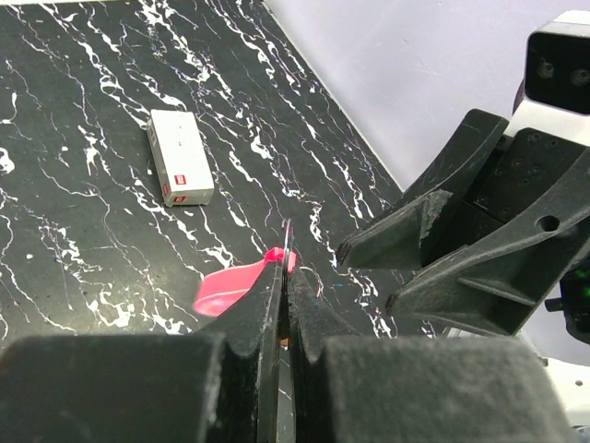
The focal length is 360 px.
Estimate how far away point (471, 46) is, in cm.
56.2
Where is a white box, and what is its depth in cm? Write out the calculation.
Location: (179, 154)
Endpoints: (169, 111), (191, 204)
Span in pixels = sqrt((191 - 169)^2 + (204 - 111)^2) = 96 px
Physical span ≈ 11.8 cm
Distance = focal length * physical span / span in pixels = 360 * 11.8 / 96 = 44.2 cm
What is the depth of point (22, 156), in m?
0.366
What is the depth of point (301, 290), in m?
0.109
